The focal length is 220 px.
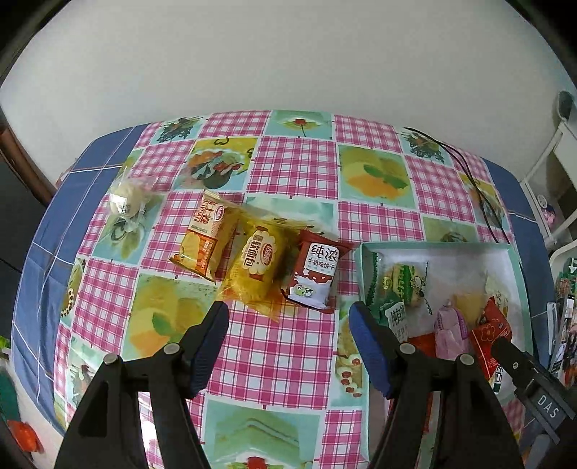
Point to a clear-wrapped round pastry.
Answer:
(126,203)

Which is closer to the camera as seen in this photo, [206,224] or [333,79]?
[206,224]

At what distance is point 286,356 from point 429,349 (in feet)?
0.503

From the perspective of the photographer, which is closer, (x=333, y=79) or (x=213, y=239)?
(x=213, y=239)

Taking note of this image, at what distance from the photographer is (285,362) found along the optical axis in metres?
0.199

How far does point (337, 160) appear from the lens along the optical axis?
310mm

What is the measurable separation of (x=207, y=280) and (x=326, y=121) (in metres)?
0.336

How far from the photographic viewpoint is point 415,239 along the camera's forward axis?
0.259 m

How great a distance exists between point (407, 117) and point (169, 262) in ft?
1.600

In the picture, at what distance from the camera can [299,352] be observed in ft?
0.668

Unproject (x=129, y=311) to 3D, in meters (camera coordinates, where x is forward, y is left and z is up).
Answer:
(0.217, 0.197, -0.079)

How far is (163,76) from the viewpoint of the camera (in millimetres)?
307

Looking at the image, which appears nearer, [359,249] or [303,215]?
[359,249]

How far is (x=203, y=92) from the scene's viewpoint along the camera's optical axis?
0.345 m

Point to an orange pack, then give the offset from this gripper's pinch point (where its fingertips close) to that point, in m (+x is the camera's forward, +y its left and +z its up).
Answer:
(203, 239), offset (0.092, 0.089, 0.043)

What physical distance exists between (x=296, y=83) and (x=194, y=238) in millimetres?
329

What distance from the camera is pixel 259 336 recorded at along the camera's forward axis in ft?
0.692

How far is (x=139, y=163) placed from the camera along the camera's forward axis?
0.332 m

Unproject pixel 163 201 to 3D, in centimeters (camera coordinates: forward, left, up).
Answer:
(28.8, 18.4, 6.8)

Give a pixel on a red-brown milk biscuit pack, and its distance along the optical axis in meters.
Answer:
[317, 276], 0.213 meters

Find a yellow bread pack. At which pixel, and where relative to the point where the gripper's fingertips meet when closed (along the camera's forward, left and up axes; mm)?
(258, 269), offset (64, 26, 16)
